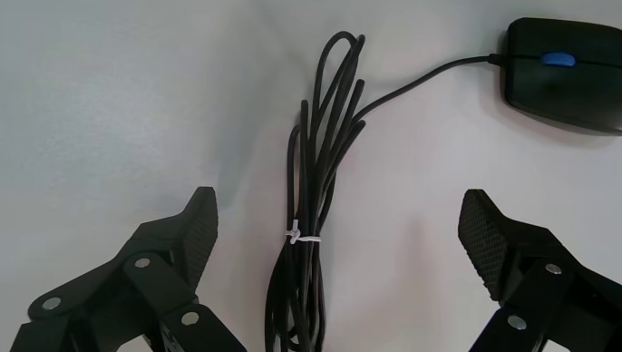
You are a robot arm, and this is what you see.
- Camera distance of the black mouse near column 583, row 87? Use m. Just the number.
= 0.209
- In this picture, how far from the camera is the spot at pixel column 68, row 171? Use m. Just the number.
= 0.160
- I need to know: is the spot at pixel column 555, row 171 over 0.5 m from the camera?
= no
